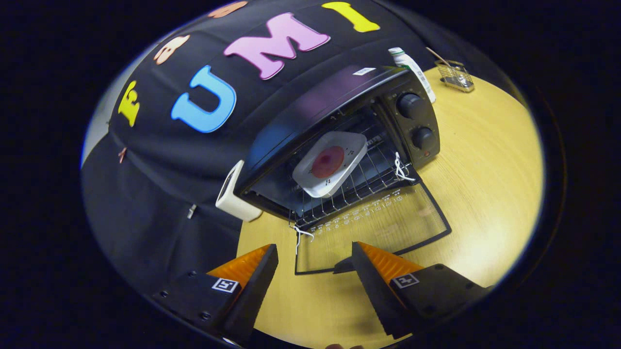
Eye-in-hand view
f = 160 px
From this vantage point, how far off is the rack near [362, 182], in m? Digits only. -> 0.281
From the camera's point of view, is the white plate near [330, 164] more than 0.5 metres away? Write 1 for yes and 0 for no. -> 0
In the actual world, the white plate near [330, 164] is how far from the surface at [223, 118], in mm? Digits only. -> 564
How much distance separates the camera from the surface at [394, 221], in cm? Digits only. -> 23.6
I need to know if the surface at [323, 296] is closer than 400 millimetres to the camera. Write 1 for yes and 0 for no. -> 1
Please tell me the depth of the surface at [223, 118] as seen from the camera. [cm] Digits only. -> 55.7
